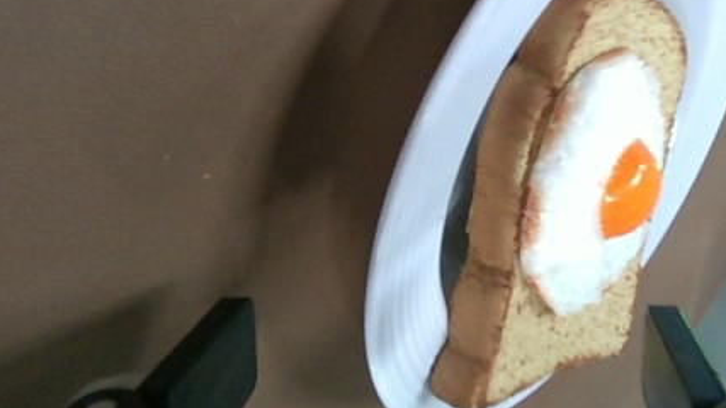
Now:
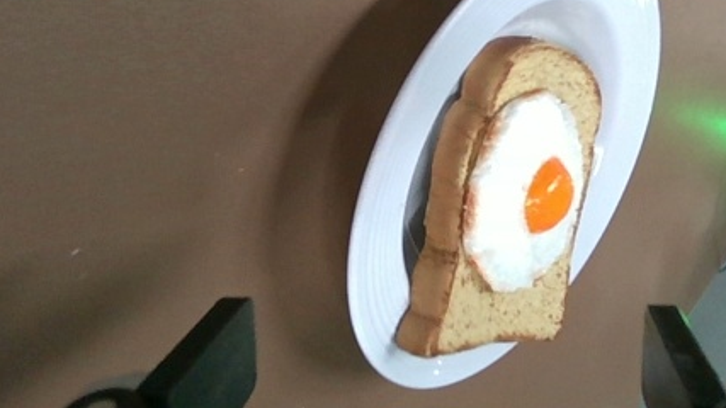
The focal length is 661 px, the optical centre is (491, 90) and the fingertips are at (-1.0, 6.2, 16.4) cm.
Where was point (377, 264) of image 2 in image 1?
[406, 292]
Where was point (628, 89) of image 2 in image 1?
[717, 43]
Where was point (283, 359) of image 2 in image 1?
[285, 397]
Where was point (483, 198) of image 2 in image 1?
[550, 201]
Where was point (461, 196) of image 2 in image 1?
[519, 197]
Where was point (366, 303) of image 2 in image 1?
[390, 341]
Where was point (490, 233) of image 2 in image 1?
[556, 246]
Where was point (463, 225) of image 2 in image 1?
[521, 236]
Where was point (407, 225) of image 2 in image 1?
[445, 235]
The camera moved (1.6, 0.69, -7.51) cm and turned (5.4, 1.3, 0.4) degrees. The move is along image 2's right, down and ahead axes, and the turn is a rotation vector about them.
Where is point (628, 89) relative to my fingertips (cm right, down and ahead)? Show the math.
Same point in image 1: (717, 43)
Lens distortion: small
With the camera's turn undone = (717, 43) rotated by (-5.4, -1.3, -0.4) degrees = (700, 104)
Disparity in x = 700 − 628 = 72 px
Pixels from centre = 700 − 491 = 209 px
Depth = (focal length × move right − pixels from centre × move ahead) ÷ disparity = (661 × 1.6 − 209 × (-7.51)) ÷ 72 = (1057.6 − (-1569.59)) ÷ 72 = 2627.19 ÷ 72 = 36.5 cm
Right of the camera = (x − centre x) × depth ÷ focal length = (628 − 491) × 36.5 ÷ 661 = 7.6 cm
Down from the camera = (y − centre y) × depth ÷ focal length = (89 − 90) × 36.5 ÷ 661 = -0.1 cm
Offset = (right, down, depth) − fingertips = (7.6, -0.1, 36.5) − (-1.0, 6.2, 16.4) = (8.6, -6.3, 20.1) cm
Between the fingers? no
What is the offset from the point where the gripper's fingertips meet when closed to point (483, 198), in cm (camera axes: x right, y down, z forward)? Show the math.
Same point in image 1: (550, 201)
Lens distortion: small
With the camera's turn undone = (550, 201) rotated by (-5.4, -1.3, -0.4) degrees = (537, 266)
Disparity in y = 266 − 198 = 68 px
Pixels from centre = 266 − 90 = 176 px
Depth = (focal length × move down − pixels from centre × move ahead) ÷ disparity = (661 × 0.69 − 176 × (-7.51)) ÷ 68 = (456.09 − (-1321.76)) ÷ 68 = 1777.85 ÷ 68 = 26.1 cm
Right of the camera = (x − centre x) × depth ÷ focal length = (483 − 491) × 26.1 ÷ 661 = -0.3 cm
Down from the camera = (y − centre y) × depth ÷ focal length = (198 − 90) × 26.1 ÷ 661 = 4.3 cm
Offset = (right, down, depth) − fingertips = (-0.3, 4.3, 26.1) − (-1.0, 6.2, 16.4) = (0.7, -1.9, 9.7) cm
Between the fingers? no
